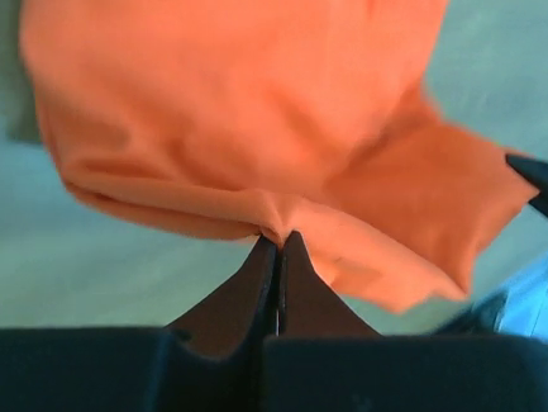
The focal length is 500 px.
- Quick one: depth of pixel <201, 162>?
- 0.221 m
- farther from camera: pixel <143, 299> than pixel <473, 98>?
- nope
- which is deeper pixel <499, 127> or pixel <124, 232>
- pixel <499, 127>
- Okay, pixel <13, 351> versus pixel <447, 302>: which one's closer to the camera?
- pixel <13, 351>
